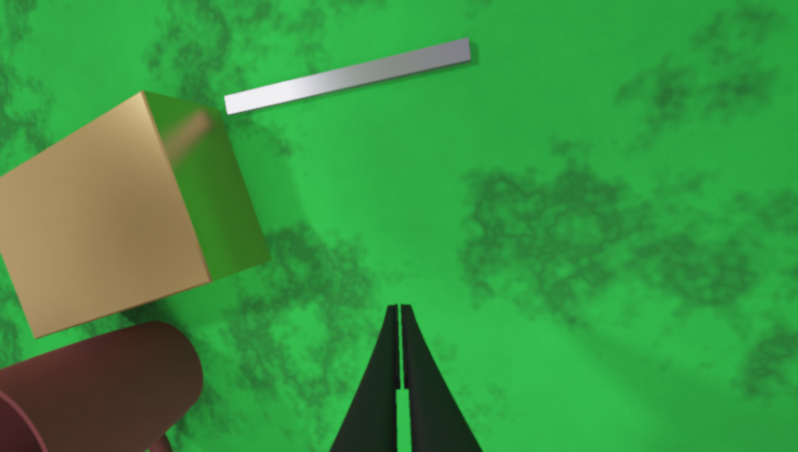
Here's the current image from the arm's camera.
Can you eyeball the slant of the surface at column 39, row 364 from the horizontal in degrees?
89
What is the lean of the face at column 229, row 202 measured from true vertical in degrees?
0
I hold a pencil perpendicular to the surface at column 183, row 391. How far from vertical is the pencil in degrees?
82
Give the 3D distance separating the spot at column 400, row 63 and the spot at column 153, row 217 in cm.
13
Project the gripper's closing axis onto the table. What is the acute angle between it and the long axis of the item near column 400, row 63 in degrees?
5
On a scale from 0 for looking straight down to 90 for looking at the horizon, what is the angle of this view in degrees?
18
